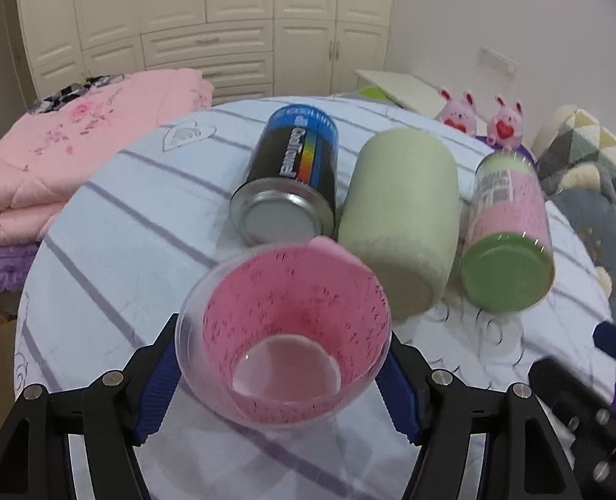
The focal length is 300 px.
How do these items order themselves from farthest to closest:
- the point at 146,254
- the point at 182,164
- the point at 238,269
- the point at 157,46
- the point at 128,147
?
the point at 157,46 > the point at 128,147 > the point at 182,164 > the point at 146,254 > the point at 238,269

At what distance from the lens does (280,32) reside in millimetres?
1422

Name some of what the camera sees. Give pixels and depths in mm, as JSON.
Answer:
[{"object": "folded pink quilt", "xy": [54, 174], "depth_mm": 497}]

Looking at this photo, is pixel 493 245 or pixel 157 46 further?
pixel 157 46

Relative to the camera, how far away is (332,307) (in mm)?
118

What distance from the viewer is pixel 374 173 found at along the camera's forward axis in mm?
164

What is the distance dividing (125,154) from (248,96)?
1.651m

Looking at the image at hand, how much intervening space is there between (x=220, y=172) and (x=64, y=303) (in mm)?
167

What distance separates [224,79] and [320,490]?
74.85 inches

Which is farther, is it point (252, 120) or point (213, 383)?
point (252, 120)

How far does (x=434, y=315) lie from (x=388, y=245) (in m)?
0.070

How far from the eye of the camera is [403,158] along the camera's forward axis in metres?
0.166

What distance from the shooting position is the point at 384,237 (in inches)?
5.31

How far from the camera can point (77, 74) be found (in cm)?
115.2

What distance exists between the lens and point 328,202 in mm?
166

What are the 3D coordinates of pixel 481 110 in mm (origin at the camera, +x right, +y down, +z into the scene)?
(826, -631, 1111)

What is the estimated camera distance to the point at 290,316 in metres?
0.130

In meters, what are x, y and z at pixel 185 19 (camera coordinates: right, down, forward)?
(-0.643, -1.291, 1.195)
